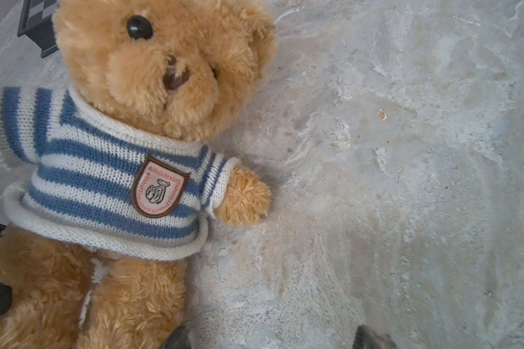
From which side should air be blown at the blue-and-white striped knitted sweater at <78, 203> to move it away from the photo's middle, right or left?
right
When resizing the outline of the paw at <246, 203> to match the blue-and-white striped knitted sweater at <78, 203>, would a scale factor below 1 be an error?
yes
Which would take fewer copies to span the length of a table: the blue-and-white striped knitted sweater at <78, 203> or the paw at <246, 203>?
the blue-and-white striped knitted sweater
